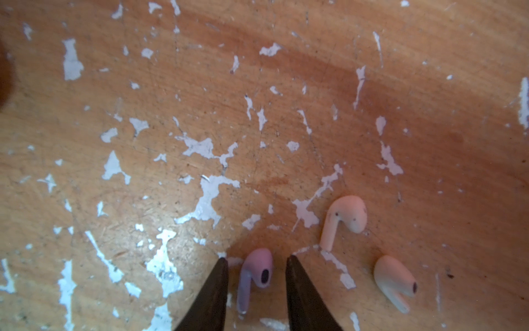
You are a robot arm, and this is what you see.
shift to point the gripper at the earbud at pixel (348, 210): 1.8 inches to the right; 1.0 inches up.
the earbud at pixel (348, 210) observed depth: 3.6 inches.
